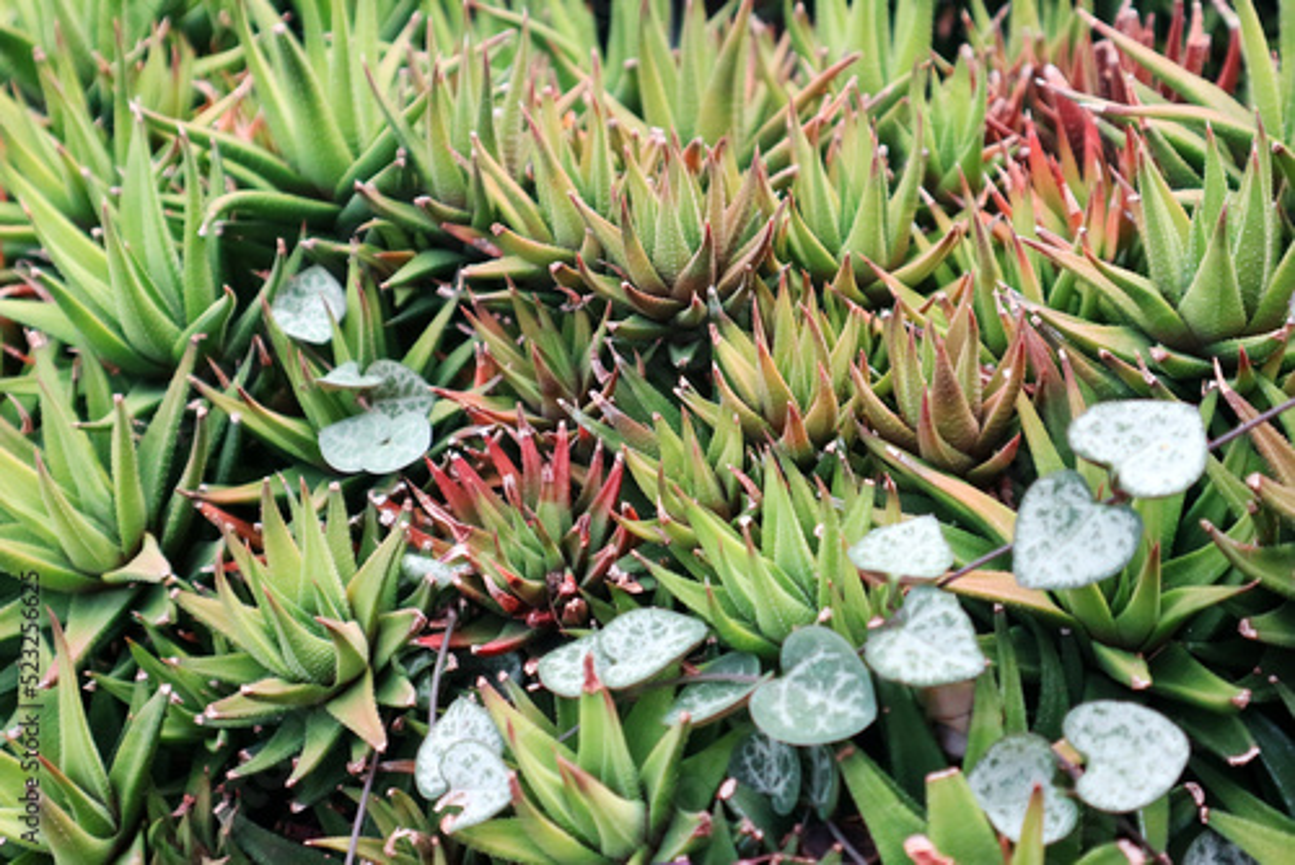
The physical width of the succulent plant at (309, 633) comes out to 4.6 centimeters.
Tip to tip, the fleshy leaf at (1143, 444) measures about 1.9 centimeters.
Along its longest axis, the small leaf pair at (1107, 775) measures 3.0 centimeters.
